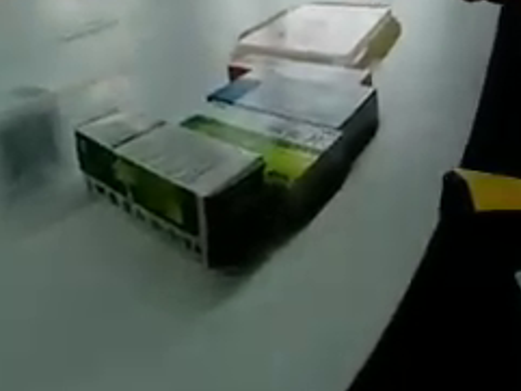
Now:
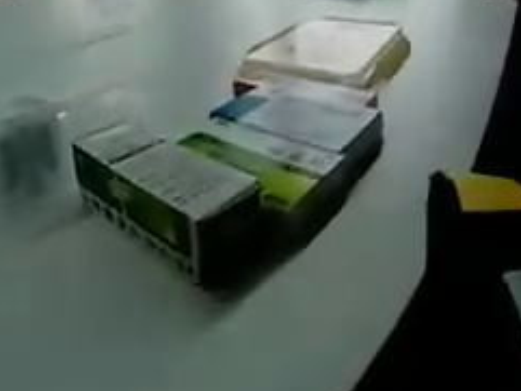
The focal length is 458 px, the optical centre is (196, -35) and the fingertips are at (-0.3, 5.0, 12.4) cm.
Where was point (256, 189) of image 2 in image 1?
[259, 165]
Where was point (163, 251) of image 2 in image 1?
[169, 232]
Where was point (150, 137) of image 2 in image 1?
[151, 120]
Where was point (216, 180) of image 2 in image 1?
[219, 158]
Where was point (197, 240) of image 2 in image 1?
[205, 218]
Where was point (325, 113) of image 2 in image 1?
[320, 93]
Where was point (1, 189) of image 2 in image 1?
[4, 178]
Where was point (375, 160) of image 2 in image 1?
[373, 136]
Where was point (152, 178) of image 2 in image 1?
[156, 159]
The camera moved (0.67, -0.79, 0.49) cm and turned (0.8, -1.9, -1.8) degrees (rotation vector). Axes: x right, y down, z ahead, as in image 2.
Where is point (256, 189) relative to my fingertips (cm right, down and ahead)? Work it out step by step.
Match in image 1: (259, 165)
Lens distortion: too large to triangulate
Depth by eye: about 23.0 cm
Right of the camera: about 3.3 cm
Down from the camera: about 12.3 cm
Offset = (right, down, depth) - fingertips = (3.3, 12.3, 23.0) - (-0.3, 5.0, 12.4) = (3.6, 7.3, 10.6) cm
Between the fingers? no
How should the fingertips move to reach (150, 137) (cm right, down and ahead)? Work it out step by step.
Match in image 1: (151, 120)
Lens distortion: too large to triangulate
Depth by eye: about 29.7 cm
Right of the camera: about -3.1 cm
Down from the camera: about 11.7 cm
Offset = (right, down, depth) - fingertips = (-3.1, 11.7, 29.7) - (-0.3, 5.0, 12.4) = (-2.8, 6.7, 17.3) cm
Between the fingers? no
